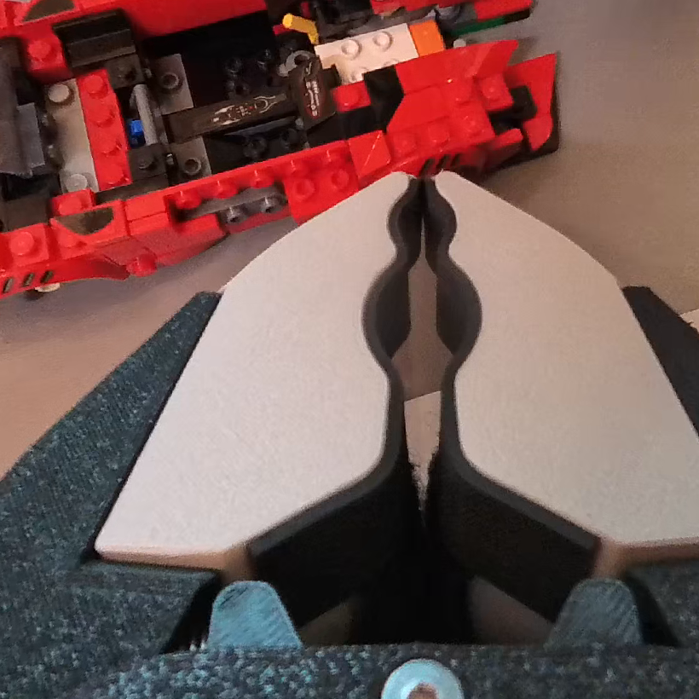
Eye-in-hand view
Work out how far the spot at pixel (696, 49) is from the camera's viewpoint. roughly 16.5 cm
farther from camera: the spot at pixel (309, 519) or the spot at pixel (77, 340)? the spot at pixel (77, 340)
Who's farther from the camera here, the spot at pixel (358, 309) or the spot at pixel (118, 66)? the spot at pixel (118, 66)
